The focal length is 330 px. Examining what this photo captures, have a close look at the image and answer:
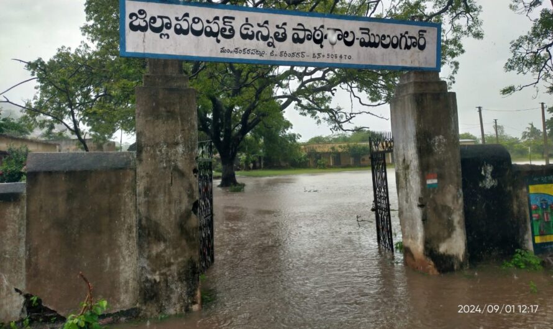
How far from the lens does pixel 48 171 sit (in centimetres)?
382

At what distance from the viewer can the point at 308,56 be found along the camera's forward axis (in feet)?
16.1

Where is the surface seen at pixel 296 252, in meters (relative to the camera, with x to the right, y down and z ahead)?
(0.40, 1.78, 6.64)

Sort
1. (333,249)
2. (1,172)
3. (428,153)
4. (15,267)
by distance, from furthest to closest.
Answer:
(1,172)
(333,249)
(428,153)
(15,267)

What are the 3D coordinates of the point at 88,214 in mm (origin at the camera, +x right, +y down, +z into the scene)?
(-2235, 595, 3902)

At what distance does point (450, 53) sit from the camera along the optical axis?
43.0 ft

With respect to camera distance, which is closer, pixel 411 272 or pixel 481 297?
pixel 481 297

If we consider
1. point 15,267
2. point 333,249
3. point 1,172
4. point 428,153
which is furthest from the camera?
point 1,172

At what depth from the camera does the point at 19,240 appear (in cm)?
372

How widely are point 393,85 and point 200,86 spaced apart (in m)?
7.46

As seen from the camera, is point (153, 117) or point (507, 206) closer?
point (153, 117)

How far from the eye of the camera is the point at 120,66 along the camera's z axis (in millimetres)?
12539

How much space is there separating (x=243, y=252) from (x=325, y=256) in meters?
1.72

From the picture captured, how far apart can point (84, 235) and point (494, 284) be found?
5498 mm

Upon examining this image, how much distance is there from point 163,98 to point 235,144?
60.9 feet

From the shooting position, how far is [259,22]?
4.66 metres

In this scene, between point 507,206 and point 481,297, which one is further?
point 507,206

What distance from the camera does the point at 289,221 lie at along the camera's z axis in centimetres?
1016

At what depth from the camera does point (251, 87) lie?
17625 millimetres

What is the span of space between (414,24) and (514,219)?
3.65 m

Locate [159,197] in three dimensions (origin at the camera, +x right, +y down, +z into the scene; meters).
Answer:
(-1.44, 0.41, 4.06)

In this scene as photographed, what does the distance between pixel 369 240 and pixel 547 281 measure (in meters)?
3.27

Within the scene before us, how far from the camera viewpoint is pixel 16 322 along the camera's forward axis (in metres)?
3.67
